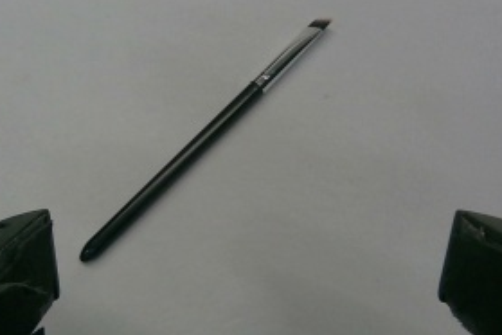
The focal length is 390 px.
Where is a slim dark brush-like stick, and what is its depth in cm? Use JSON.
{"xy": [220, 125], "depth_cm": 17.0}
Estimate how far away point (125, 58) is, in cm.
18.6
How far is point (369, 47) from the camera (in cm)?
17.6
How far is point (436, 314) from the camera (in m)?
0.141
